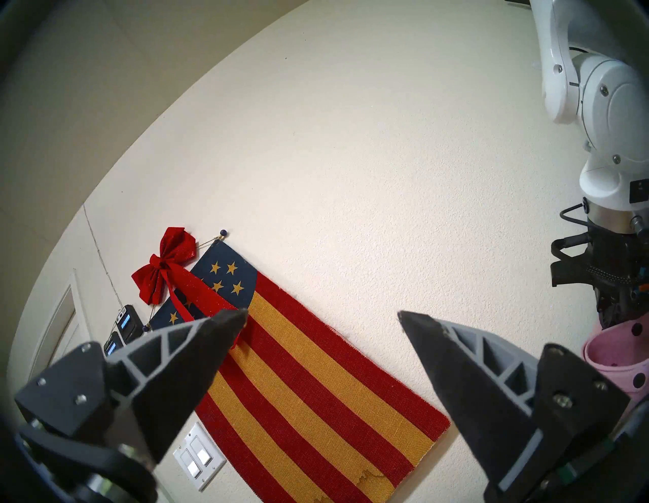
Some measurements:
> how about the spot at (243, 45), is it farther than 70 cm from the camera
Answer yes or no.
yes
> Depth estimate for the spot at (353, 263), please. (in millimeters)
Depth: 562 mm.
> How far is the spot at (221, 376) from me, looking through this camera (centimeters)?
The spot at (221, 376) sits about 53.0 cm away.
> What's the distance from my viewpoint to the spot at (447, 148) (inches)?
Its depth is about 24.5 in.
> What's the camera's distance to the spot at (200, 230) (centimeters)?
I'd say 79.2 cm.
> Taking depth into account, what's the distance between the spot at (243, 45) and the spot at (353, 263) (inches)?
I'd say 74.7 in.
